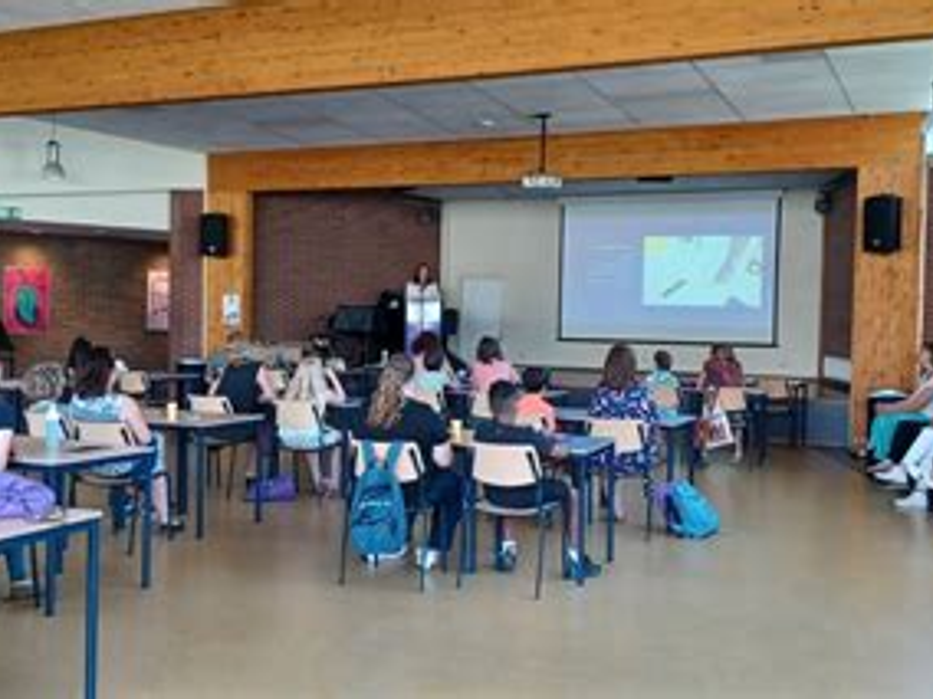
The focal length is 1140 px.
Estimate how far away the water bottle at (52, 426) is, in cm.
555.1
